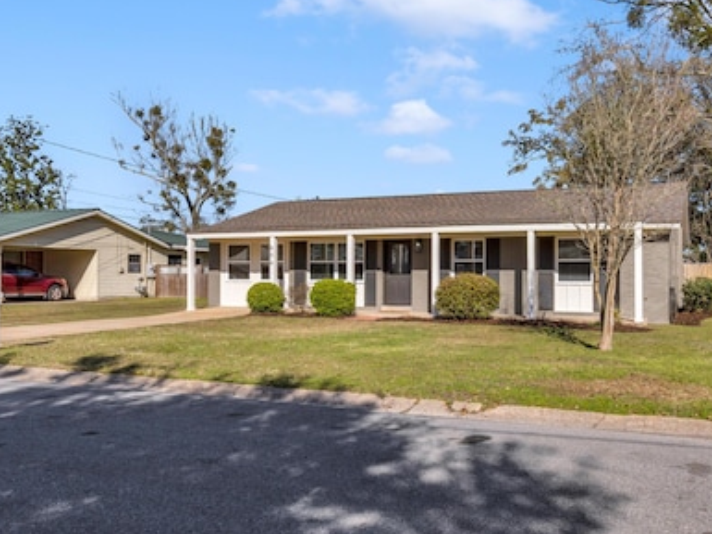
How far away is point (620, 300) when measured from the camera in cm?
1968

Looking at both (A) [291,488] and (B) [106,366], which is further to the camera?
(B) [106,366]

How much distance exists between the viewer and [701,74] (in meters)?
27.0

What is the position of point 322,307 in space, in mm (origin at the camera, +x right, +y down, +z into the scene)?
(-956, 1147, 21123)

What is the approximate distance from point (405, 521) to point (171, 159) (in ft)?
146

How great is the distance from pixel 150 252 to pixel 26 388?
2939 centimetres

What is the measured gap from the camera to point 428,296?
22.6m

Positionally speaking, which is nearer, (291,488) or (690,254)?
(291,488)

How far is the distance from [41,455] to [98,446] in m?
0.49

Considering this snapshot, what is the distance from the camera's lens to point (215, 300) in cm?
2554

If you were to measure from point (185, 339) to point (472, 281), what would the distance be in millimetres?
8100

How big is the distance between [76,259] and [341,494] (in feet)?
108

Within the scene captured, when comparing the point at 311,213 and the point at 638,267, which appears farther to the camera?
the point at 311,213

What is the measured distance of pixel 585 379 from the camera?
933 cm

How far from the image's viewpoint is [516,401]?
806cm

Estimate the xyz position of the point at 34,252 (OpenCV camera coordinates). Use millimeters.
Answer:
(-15646, -713, 35649)

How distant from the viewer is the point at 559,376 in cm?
963

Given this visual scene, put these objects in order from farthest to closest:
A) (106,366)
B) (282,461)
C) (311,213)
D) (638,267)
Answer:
(311,213) > (638,267) > (106,366) > (282,461)

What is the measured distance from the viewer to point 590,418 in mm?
7434

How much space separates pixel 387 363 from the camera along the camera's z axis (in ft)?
36.1

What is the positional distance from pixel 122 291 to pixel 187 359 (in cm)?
2591

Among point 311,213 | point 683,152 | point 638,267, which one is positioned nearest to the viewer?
point 638,267

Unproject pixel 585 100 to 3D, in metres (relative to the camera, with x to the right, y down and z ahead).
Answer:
(4.26, -3.10, 14.08)
